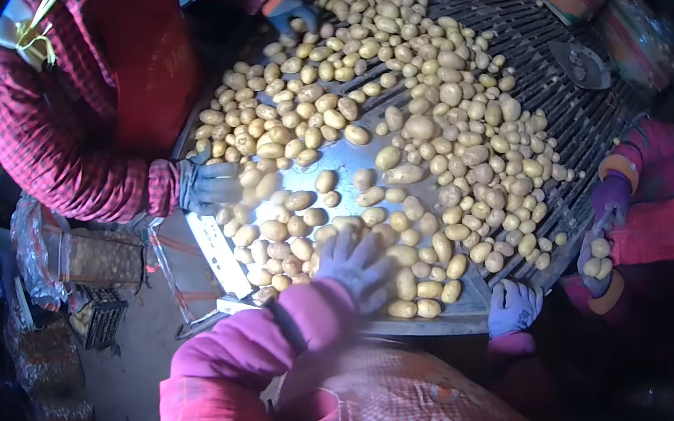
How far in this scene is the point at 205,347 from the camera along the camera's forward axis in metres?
0.255

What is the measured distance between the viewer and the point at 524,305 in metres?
0.387

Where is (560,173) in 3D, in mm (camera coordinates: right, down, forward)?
(519, -90, 483)

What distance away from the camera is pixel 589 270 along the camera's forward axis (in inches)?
14.06

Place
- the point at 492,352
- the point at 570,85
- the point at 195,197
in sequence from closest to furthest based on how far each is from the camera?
the point at 492,352 < the point at 195,197 < the point at 570,85

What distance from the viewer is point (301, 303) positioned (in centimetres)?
32.7

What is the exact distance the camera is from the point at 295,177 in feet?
1.770

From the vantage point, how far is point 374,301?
39.9 centimetres

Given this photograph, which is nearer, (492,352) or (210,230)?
(492,352)

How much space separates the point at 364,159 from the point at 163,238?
60.7cm

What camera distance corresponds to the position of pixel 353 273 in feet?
1.317

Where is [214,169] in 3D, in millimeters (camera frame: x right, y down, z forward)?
(-236, -77, 487)

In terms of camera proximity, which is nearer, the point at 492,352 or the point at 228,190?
the point at 492,352

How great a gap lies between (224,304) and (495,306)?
500 millimetres

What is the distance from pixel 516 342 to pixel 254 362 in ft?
1.279

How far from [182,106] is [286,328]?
1.632 ft

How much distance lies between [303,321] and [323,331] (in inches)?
1.20

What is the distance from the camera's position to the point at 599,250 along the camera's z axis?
0.355m

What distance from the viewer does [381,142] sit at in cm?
53.4

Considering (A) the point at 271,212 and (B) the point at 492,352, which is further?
(A) the point at 271,212

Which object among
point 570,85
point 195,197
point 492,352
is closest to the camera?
point 492,352

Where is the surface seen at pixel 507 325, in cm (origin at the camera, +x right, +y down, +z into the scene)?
(29.3, 20.4, 38.2)

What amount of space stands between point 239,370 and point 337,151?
426mm
